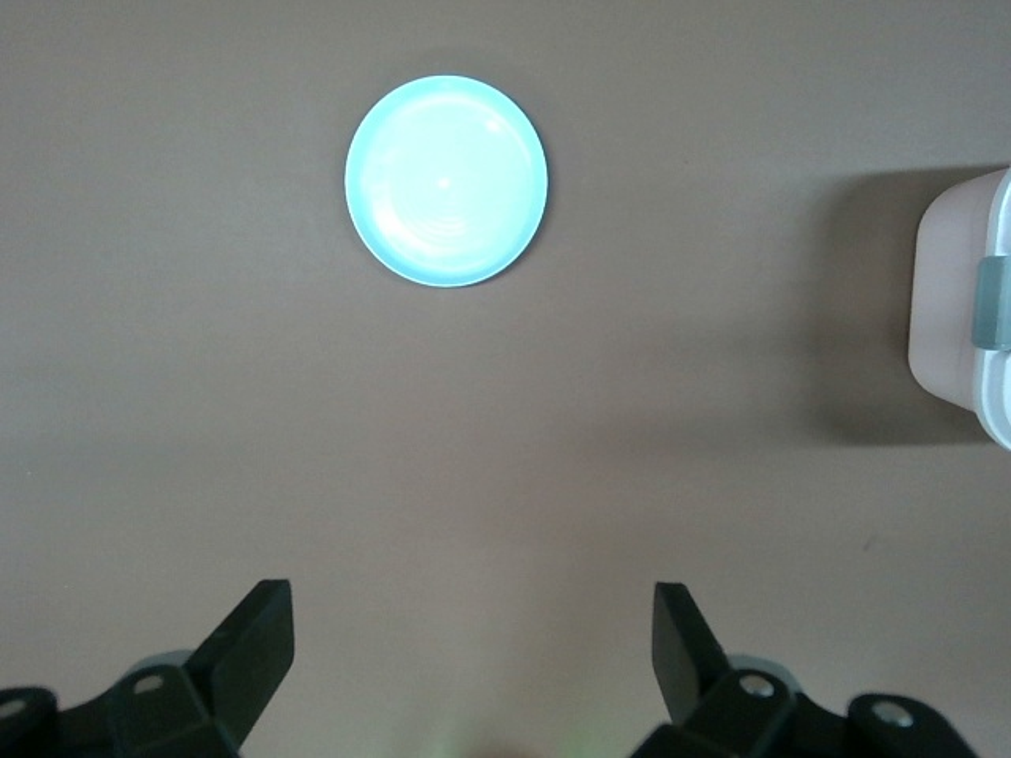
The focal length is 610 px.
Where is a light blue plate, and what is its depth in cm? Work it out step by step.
Position in the image: (447, 166)
Edges: (373, 253), (519, 108)
Span in the image = √((519 - 373)² + (253 - 108)²) = 206 px
Real span ≈ 18.6 cm
Distance = focal length × real span / span in the image = 610 × 18.6 / 206 = 55.1 cm
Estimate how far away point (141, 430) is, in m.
0.63
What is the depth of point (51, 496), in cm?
65.0
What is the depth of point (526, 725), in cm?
67.0
